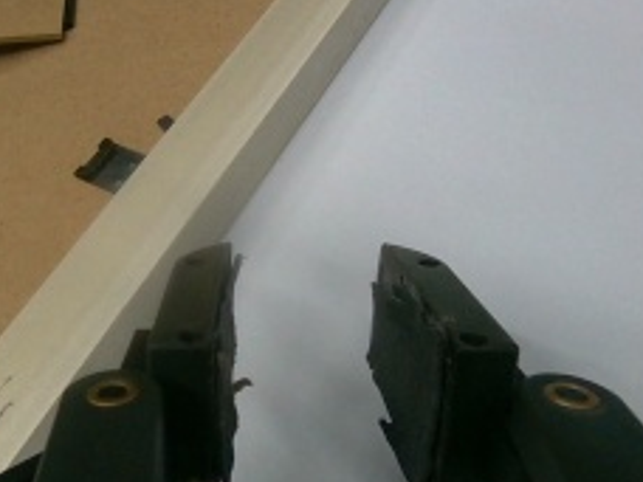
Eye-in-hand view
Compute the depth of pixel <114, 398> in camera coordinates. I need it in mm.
68mm

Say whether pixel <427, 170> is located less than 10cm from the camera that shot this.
no

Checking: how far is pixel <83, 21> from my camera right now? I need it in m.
0.200m

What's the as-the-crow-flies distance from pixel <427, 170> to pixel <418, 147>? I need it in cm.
0.8cm

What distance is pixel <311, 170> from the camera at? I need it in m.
0.176m

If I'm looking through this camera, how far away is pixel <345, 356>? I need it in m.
0.143m

